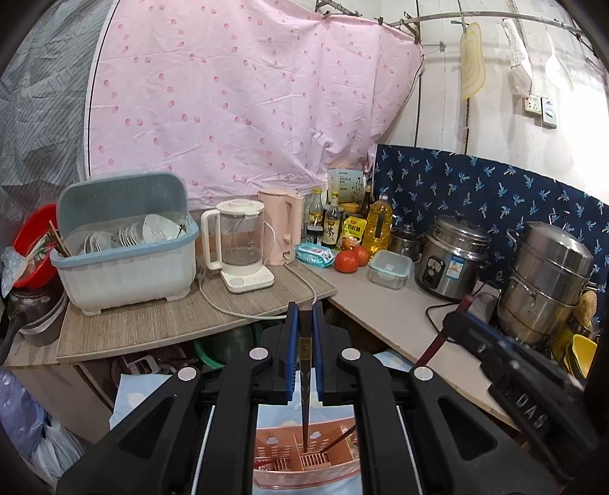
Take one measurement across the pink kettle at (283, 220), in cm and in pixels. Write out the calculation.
Real span ≈ 25.7 cm
Edges: (280, 188), (287, 263)
Span in pixels = √((287 - 280)² + (263 - 188)²) = 75 px
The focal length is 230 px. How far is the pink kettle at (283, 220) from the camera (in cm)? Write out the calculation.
Depth = focal length · real span / span in pixels = 230 · 25.7 / 75 = 78.8 cm
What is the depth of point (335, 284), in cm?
77.8
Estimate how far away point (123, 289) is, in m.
0.425
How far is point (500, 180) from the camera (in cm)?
66.5
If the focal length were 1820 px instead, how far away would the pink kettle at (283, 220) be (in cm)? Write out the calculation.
Depth = focal length · real span / span in pixels = 1820 · 25.7 / 75 = 623.7 cm
